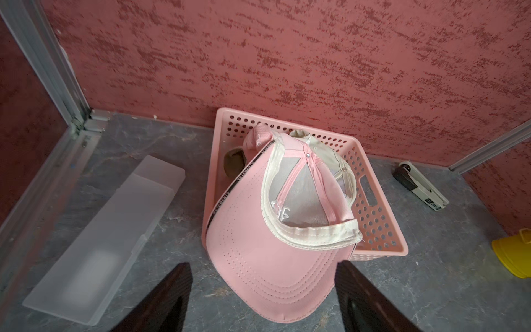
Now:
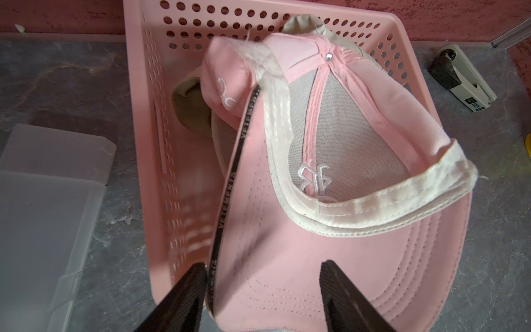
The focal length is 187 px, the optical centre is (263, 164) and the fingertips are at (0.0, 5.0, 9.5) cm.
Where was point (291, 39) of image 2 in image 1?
[291, 137]
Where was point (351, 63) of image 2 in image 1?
[317, 163]
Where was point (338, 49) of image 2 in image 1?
[313, 154]
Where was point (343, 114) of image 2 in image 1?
[307, 187]
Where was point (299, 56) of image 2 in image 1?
[293, 146]
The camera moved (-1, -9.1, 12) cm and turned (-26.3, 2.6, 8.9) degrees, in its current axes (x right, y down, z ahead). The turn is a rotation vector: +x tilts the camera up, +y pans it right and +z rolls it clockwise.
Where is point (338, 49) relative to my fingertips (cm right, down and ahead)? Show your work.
Match in image 1: (313, 154)
Lens distortion: small
Without the rotation = (313, 154) rotated by (26.3, -2.6, -8.9) degrees = (301, 51)
Parallax in x = 301 - 338 = -37 px
Pixels from centre = 301 - 263 = 38 px
Depth = (focal length * move right - pixels from centre * move ahead) / parallax = (187 * (-1) - 38 * 12) / (-37) = (-187 - 456) / (-37) = -643 / (-37) = 17.4 cm
Right of the camera ≈ 7.0 cm
Down from the camera ≈ -10.1 cm
Offset = (right, down, depth) - fingertips = (7.0, -10.1, 17.4) - (0.0, 5.0, 9.5) = (7.0, -15.1, 7.9) cm
Between the fingers? no
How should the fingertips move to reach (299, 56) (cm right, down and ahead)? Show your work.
Match in image 1: (293, 146)
Lens distortion: small
Without the rotation = (293, 146) rotated by (26.3, -2.6, -8.9) degrees = (278, 44)
Parallax in x = 278 - 299 = -21 px
Pixels from centre = 278 - 263 = 15 px
Depth = (focal length * move right - pixels from centre * move ahead) / parallax = (187 * (-1) - 15 * 12) / (-21) = (-187 - 180) / (-21) = -367 / (-21) = 17.5 cm
Right of the camera ≈ 3.4 cm
Down from the camera ≈ -9.5 cm
Offset = (right, down, depth) - fingertips = (3.4, -9.5, 17.5) - (0.0, 5.0, 9.5) = (3.4, -14.5, 8.0) cm
Between the fingers? no
